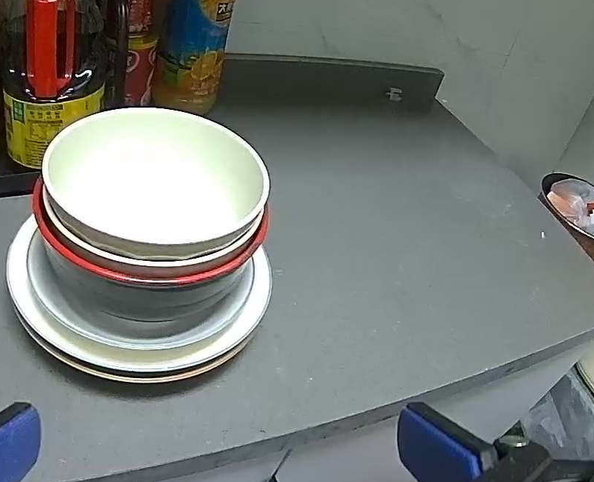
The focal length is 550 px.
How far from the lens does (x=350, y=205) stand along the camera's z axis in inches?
23.47

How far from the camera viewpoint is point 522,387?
600 millimetres

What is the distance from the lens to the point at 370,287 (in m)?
0.51

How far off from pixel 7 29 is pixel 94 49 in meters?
0.08

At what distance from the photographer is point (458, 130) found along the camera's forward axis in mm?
831

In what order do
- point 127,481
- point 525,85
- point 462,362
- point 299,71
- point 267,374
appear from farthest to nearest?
point 525,85, point 299,71, point 462,362, point 267,374, point 127,481

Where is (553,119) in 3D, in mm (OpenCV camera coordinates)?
(583, -278, 1139)

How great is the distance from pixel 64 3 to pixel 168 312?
26.8cm

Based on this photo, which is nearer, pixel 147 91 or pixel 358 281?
pixel 358 281

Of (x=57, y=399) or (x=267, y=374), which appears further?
(x=267, y=374)

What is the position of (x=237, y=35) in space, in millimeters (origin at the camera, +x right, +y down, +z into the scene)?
(-71, -271, 691)

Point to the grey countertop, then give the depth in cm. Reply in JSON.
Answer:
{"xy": [375, 242], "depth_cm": 56.0}

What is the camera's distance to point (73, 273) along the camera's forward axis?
1.051ft

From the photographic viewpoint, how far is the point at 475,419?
592 mm

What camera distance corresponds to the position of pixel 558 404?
85.1cm

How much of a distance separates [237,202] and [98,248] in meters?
0.11

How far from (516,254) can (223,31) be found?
16.56 inches

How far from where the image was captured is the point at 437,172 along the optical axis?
70.6 cm
